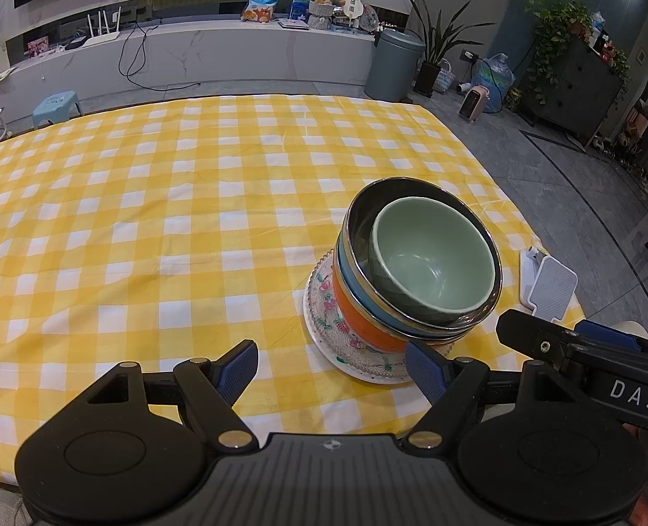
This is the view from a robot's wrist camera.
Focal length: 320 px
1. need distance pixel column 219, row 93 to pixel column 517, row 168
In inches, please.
Approximately 63.4 in.
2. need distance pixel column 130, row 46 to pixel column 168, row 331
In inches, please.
Approximately 64.0 in.
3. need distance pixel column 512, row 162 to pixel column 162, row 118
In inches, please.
Approximately 69.1 in.
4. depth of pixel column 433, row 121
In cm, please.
Approximately 62.5 cm.
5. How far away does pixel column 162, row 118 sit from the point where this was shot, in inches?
Approximately 17.8 in.
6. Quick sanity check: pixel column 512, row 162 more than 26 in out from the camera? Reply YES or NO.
YES.
